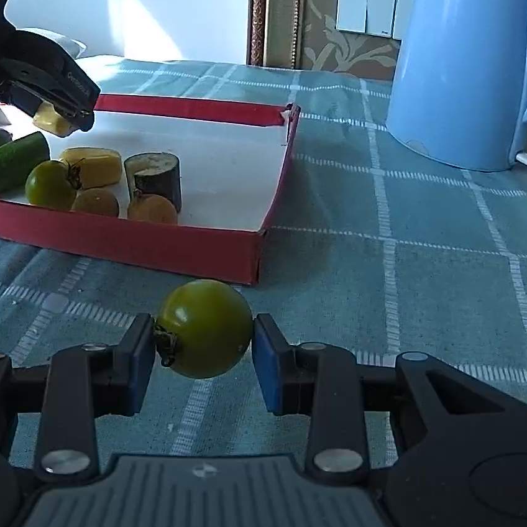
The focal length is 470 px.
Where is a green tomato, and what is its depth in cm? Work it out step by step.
Pixel: (205, 320)
Edge pixels: (181, 373), (226, 284)
Size in pixels = sqrt((226 - 181)^2 + (373 - 284)^2) = 100 px
Actual size ≈ 3.0 cm
Depth = focal length * actual size / size in pixels = 470 * 3.0 / 100 = 14.1 cm
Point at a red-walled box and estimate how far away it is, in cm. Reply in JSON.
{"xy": [232, 148], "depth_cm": 38.7}
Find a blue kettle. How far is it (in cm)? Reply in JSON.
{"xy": [463, 98], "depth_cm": 36.3}
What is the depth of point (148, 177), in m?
0.285
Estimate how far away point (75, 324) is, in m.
0.228
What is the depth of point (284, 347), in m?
0.103
